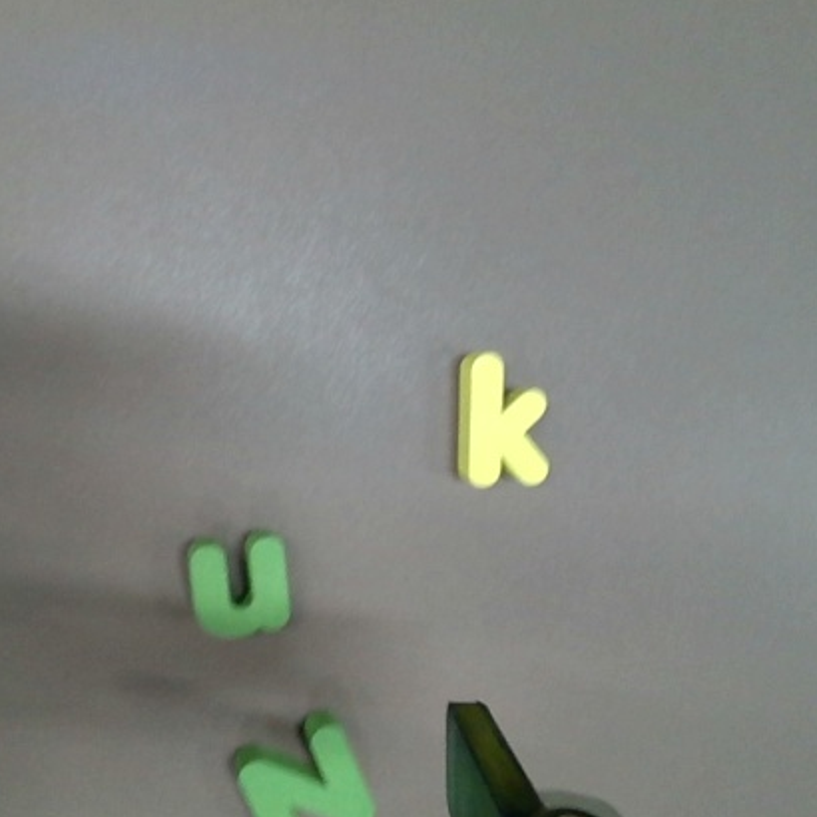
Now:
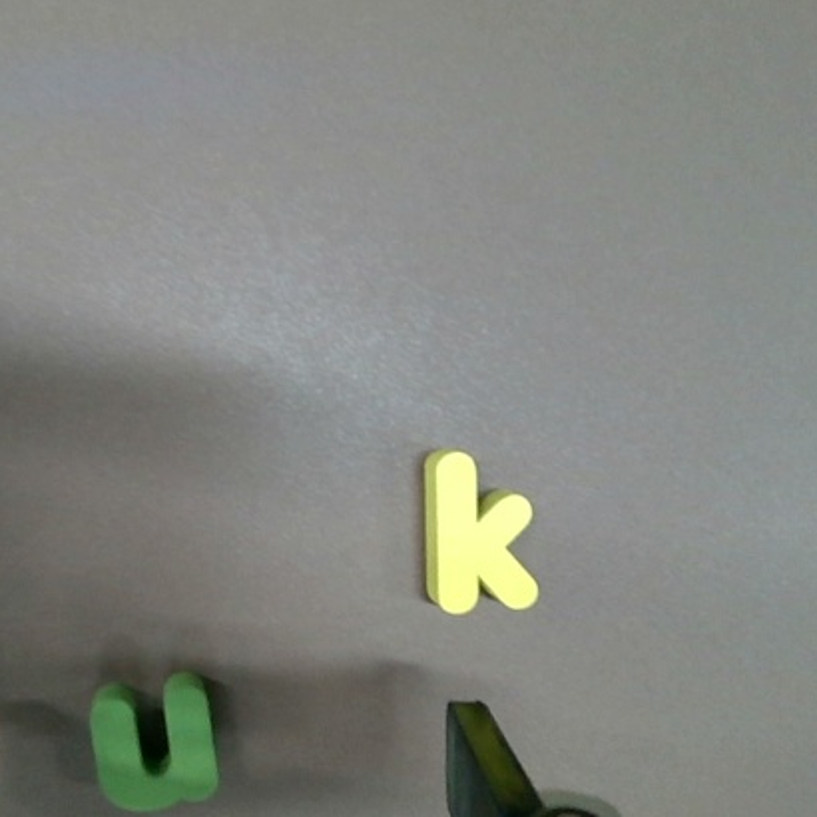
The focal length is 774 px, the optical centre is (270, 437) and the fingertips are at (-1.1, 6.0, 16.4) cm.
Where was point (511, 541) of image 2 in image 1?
[529, 427]
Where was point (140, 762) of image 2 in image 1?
[228, 598]
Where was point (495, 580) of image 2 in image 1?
[514, 460]
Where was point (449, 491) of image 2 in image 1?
[479, 389]
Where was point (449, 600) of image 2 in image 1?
[476, 477]
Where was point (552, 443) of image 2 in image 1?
[566, 350]
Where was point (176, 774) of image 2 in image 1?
[257, 607]
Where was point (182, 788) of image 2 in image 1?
[262, 618]
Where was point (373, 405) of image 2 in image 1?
[419, 316]
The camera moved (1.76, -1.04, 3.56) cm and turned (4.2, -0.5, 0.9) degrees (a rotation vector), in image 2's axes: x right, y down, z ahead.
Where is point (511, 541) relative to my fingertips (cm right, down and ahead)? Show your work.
Same point in image 1: (529, 427)
Lens distortion: small
With the camera's turn undone = (529, 427) rotated by (-4.2, 0.5, -0.9) degrees = (537, 480)
Disparity in y = 480 − 541 = -61 px
Pixels from centre = 480 − 437 = 43 px
Depth = (focal length × move down − pixels from centre × move ahead) / disparity = (774 × (-1.04) − 43 × 3.56) / (-61) = (-804.96 − 153.08) / (-61) = -958.04 / (-61) = 15.7 cm
Right of the camera = (x − centre x) × depth / focal length = (511 − 270) × 15.7 / 774 = 4.9 cm
Down from the camera = (y − centre y) × depth / focal length = (541 − 437) × 15.7 / 774 = 2.1 cm
Offset = (right, down, depth) − fingertips = (4.9, 2.1, 15.7) − (-1.1, 6.0, 16.4) = (6.0, -3.9, -0.7) cm
Between the fingers? no
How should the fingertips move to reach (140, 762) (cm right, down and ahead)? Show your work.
Same point in image 1: (228, 598)
Lens distortion: small
With the camera's turn undone = (228, 598) rotated by (-4.2, 0.5, -0.9) degrees = (237, 659)
Disparity in y = 659 − 762 = -103 px
Pixels from centre = 659 − 437 = 222 px
Depth = (focal length × move down − pixels from centre × move ahead) / disparity = (774 × (-1.04) − 222 × 3.56) / (-103) = (-804.96 − 790.32) / (-103) = -1595.28 / (-103) = 15.5 cm
Right of the camera = (x − centre x) × depth / focal length = (140 − 270) × 15.5 / 774 = -2.6 cm
Down from the camera = (y − centre y) × depth / focal length = (762 − 437) × 15.5 / 774 = 6.5 cm
Offset = (right, down, depth) − fingertips = (-2.6, 6.5, 15.5) − (-1.1, 6.0, 16.4) = (-1.5, 0.5, -0.9) cm
Between the fingers? yes
